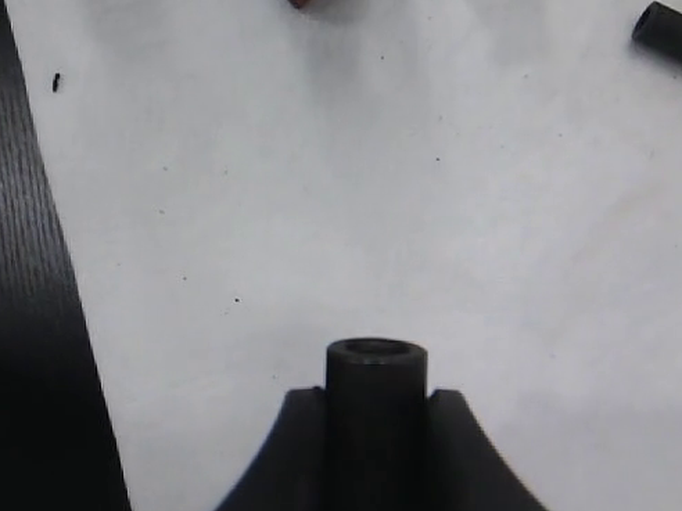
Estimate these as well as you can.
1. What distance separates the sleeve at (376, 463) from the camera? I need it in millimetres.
105 millimeters
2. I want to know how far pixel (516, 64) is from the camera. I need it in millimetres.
302 millimeters
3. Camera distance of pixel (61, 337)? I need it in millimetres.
293 millimeters
